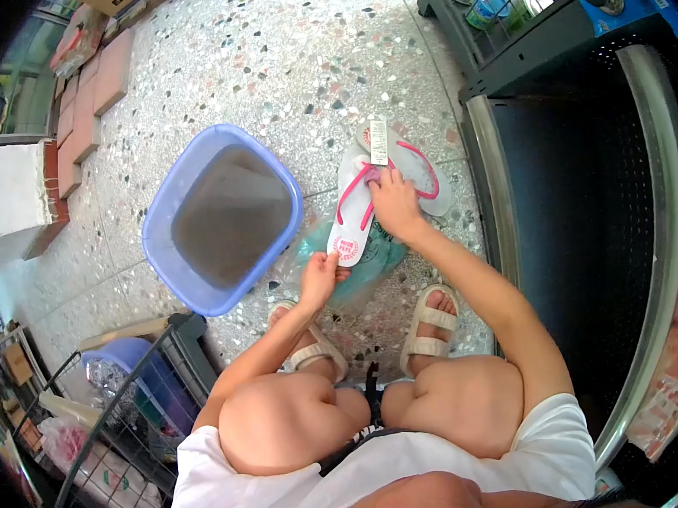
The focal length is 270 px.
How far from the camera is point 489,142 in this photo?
0.379 m

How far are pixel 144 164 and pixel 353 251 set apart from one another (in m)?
0.630

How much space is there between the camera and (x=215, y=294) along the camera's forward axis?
0.545m

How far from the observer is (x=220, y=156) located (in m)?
0.612

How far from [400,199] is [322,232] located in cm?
17.2

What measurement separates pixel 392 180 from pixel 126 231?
0.755 meters

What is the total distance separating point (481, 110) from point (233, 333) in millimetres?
748

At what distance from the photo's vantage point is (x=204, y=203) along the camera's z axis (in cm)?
60.1

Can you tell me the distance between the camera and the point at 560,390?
17.3 cm

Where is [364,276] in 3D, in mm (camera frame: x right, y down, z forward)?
(52, 46, 546)

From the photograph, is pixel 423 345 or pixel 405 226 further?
pixel 423 345

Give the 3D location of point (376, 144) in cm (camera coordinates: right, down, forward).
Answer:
(7.2, -21.8, 49.4)

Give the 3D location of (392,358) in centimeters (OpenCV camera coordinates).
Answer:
(13.4, 26.7, 63.5)

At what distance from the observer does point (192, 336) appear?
55.7 centimetres

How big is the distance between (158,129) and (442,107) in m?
0.732

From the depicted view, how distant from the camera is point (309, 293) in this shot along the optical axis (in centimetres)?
42.8

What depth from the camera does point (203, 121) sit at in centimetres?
53.7

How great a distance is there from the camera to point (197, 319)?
1.918ft

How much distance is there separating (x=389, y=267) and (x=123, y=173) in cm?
79.8
